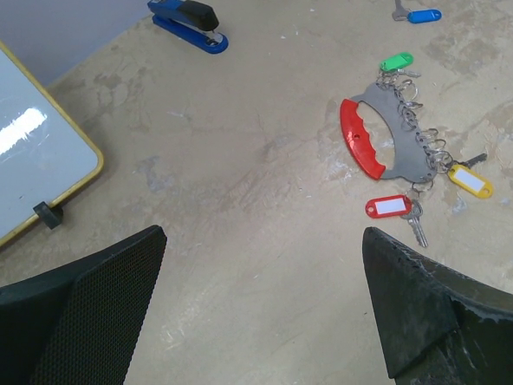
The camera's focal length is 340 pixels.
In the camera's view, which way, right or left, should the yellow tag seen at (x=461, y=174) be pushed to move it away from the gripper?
right
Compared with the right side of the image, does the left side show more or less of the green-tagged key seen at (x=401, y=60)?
less
